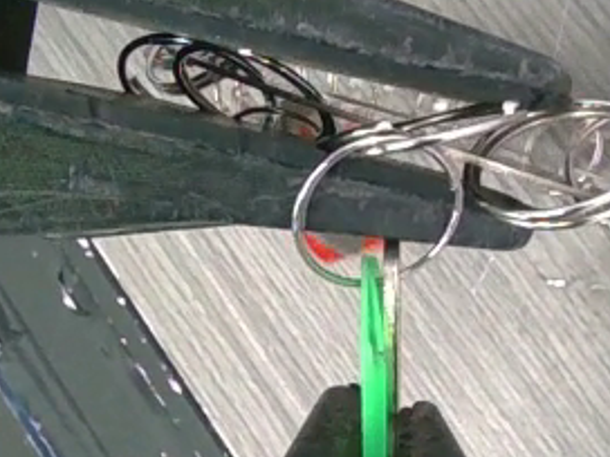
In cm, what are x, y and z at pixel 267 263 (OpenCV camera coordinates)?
(-1.0, 1.1, 29.2)

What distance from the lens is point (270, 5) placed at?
0.322 ft

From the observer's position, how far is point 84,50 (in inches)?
12.55

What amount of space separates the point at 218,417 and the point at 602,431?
0.120m

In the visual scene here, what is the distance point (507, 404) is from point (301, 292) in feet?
0.228

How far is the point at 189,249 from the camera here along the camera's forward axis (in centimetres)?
30.5

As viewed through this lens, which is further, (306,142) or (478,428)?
(478,428)

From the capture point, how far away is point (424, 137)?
10.4cm

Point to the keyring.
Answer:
(380,213)

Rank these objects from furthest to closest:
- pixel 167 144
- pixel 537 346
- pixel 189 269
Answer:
pixel 189 269
pixel 537 346
pixel 167 144

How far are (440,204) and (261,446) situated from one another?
0.206 meters

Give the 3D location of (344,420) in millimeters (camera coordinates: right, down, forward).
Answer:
(5, 25, 126)

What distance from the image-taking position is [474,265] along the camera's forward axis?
0.262 m

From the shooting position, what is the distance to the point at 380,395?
0.359 ft

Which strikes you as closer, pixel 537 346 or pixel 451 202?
pixel 451 202

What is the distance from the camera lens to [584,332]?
24.8 centimetres

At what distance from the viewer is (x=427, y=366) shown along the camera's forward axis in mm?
270

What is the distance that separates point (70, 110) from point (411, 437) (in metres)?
0.056
